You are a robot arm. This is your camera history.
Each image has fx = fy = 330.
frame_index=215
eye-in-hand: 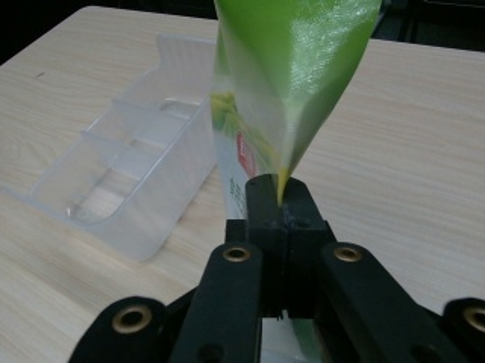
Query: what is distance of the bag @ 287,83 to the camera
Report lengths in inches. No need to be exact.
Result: 3
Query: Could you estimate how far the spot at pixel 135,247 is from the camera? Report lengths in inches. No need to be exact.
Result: 11
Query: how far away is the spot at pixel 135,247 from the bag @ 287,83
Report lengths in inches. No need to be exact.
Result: 9
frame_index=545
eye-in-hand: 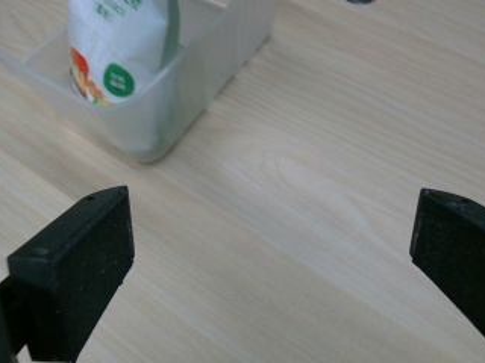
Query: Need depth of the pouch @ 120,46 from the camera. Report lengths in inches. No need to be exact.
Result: 9
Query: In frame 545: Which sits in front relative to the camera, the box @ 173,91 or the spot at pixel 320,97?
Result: box @ 173,91
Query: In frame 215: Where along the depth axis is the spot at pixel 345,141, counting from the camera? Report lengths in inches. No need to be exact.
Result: 14
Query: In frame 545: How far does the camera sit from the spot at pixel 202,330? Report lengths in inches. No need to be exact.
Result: 9
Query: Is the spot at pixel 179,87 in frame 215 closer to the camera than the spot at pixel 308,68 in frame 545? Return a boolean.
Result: false
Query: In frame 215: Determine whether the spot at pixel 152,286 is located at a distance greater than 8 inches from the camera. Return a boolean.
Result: true
